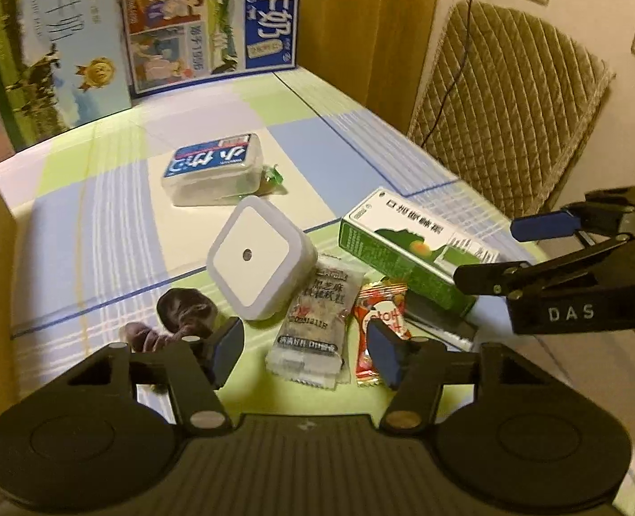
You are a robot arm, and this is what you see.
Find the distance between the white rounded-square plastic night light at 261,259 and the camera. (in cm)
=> 20.0
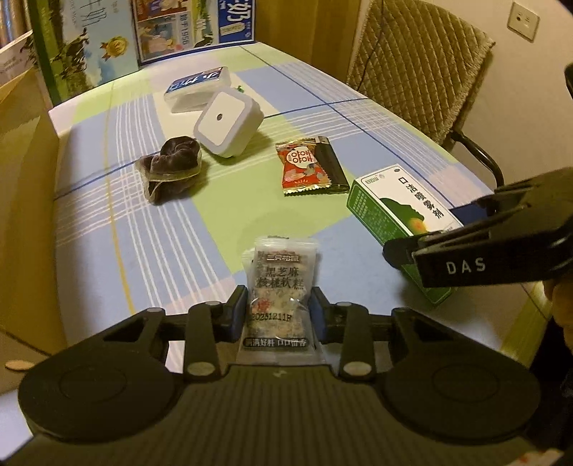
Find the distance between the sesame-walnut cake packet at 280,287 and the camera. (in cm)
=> 14.8
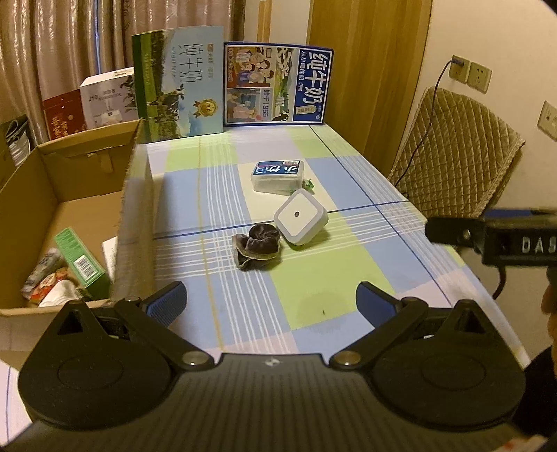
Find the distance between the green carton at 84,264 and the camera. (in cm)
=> 22.9
